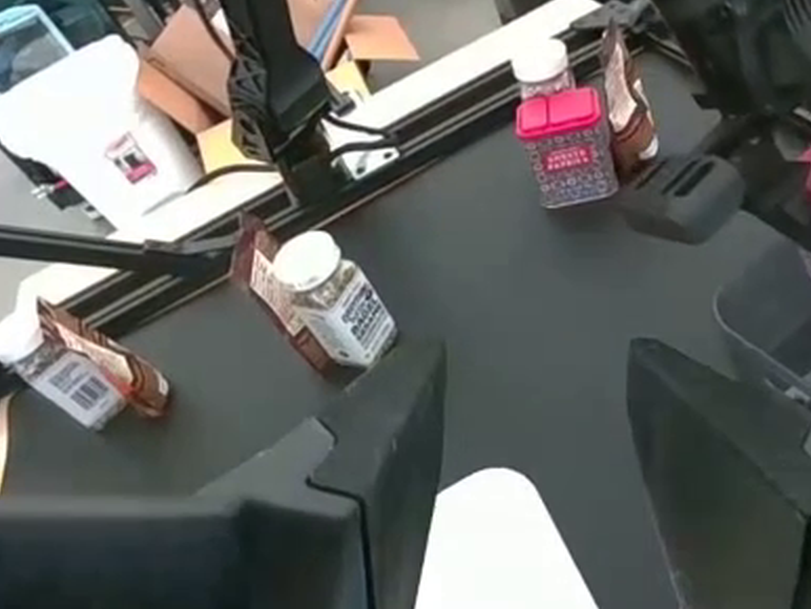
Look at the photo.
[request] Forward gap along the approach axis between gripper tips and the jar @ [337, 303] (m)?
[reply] 0.325 m more.
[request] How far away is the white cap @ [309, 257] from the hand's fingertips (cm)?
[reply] About 37.0 cm.
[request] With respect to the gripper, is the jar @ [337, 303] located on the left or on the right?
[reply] For the jar @ [337, 303], it's left.
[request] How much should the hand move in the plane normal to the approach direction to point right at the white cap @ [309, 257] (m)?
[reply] Move the gripper 0.125 m to the left and 0.115 m down.
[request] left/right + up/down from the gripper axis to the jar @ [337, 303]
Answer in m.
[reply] Aligning the claw with the jar @ [337, 303] in gripper coordinates takes 0.108 m to the left and 0.147 m down.
